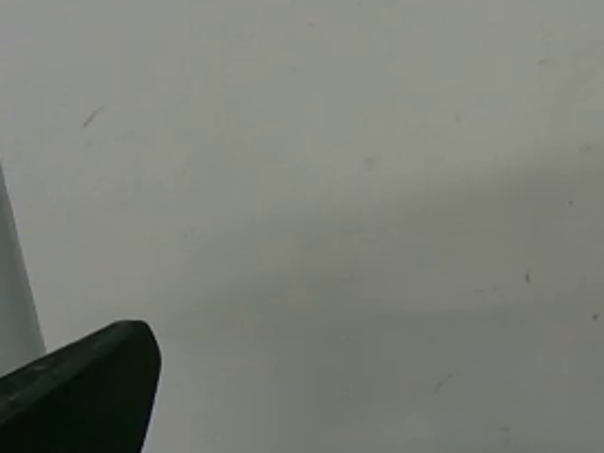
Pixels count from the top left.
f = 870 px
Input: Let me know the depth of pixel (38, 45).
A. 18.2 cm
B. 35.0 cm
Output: B.
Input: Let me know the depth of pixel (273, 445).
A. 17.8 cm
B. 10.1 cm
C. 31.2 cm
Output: C.
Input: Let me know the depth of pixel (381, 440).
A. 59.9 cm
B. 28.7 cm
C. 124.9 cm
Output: B.
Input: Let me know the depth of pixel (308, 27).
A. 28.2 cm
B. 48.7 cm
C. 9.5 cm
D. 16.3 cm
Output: A.
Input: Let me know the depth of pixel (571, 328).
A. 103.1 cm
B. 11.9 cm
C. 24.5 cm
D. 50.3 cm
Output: C.
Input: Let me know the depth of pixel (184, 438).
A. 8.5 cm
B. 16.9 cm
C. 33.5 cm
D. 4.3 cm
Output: C.
